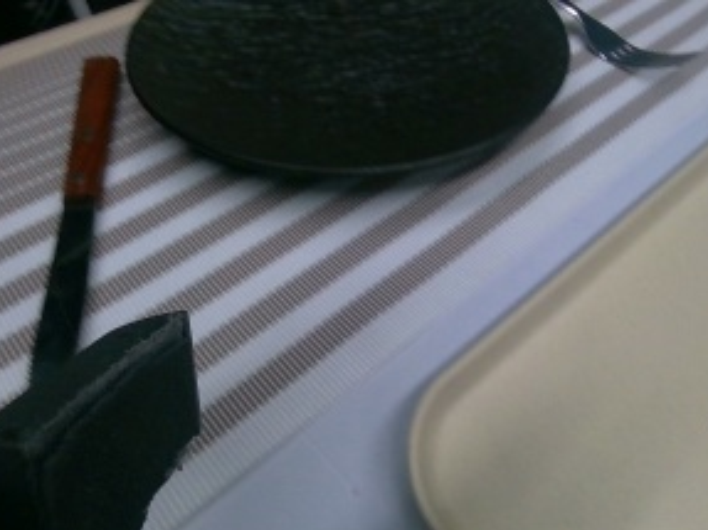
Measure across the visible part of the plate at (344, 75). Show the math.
True size ≈ 18.2 cm
Edges: (134, 88), (558, 88)
Size in the image = 558 - 134 = 424 px
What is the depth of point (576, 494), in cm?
15.6
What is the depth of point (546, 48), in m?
0.26
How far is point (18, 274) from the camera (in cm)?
19.5
